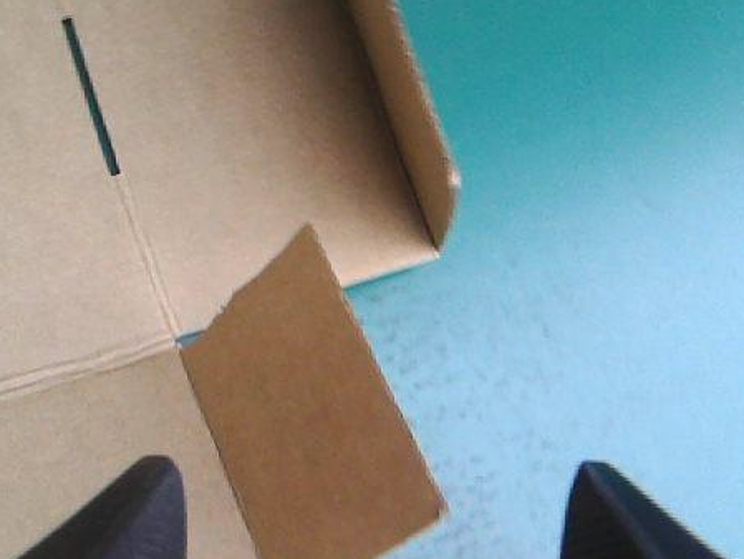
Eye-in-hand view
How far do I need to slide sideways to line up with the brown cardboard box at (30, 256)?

10.8 cm left

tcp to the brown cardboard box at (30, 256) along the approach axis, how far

roughly 14.5 cm

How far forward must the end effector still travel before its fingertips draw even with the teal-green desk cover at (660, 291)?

roughly 23.6 cm

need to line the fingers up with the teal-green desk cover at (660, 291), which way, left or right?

right

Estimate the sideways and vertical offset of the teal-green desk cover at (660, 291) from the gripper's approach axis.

12.7 cm right, 5.0 cm down

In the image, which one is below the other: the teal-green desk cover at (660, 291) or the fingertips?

the fingertips

